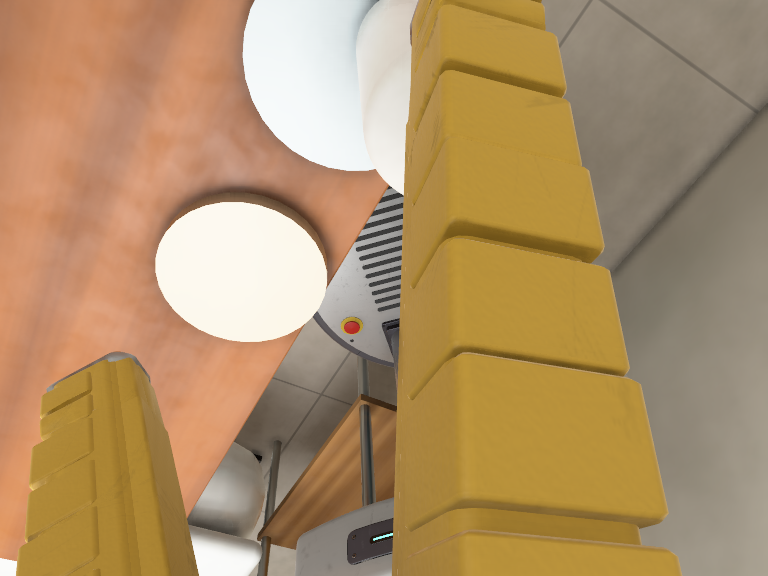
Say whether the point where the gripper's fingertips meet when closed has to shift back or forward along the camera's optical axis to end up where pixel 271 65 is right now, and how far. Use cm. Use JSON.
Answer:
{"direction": "forward", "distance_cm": 17.4}

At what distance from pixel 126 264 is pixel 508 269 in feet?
1.297

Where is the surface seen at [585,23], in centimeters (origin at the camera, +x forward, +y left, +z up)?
(112.7, -39.8, 52.3)

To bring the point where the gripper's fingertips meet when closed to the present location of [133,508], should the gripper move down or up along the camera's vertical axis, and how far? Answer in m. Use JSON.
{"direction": "down", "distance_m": 0.035}

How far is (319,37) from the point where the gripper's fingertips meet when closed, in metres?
0.220

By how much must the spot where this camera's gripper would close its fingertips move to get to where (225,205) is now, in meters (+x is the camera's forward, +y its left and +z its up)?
(0.221, 0.097, 0.056)

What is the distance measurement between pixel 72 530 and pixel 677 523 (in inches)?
47.18

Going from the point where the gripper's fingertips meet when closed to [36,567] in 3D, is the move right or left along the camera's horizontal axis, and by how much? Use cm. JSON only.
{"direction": "left", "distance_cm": 5.3}

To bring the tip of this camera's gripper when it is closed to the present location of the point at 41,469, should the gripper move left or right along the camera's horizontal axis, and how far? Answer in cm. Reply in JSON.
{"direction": "left", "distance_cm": 6.3}

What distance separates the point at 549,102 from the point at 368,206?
1.042ft

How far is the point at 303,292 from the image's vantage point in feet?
1.326

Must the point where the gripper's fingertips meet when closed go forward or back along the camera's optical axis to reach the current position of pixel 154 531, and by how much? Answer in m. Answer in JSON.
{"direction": "back", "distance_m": 0.046}

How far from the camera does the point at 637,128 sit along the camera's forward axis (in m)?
1.259

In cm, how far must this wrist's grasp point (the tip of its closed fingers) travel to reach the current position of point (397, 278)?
100.7

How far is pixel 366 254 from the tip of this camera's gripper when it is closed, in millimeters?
974

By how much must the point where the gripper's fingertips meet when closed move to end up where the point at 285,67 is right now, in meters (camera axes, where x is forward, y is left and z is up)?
(0.175, 0.051, 0.126)

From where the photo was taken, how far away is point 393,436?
1.313m

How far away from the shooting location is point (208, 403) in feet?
1.576

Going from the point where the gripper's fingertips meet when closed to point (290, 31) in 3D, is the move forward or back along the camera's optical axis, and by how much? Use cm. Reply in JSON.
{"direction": "forward", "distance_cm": 16.5}

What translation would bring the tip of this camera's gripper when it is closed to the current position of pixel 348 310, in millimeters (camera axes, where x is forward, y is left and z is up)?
(1047, 70, -43)
